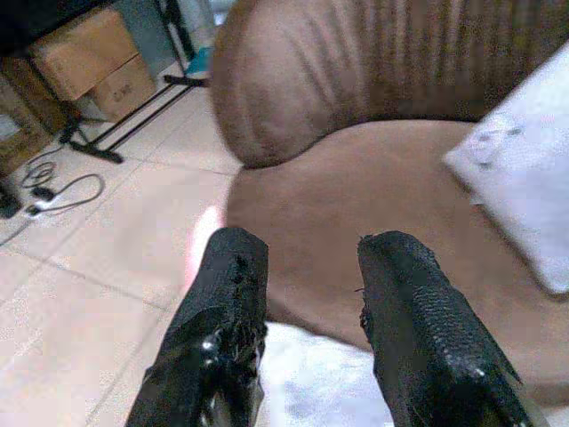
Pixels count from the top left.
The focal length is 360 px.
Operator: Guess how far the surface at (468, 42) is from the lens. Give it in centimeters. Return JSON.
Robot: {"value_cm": 65.7}
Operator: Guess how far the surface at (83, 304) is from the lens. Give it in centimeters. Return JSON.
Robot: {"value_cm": 107.2}
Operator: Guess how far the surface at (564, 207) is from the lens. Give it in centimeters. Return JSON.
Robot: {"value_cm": 41.6}
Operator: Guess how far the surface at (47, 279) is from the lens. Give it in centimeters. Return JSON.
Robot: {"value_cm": 117.2}
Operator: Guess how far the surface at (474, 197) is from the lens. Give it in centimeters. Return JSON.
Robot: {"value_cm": 56.0}
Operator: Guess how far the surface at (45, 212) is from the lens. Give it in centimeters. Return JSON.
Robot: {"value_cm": 140.1}
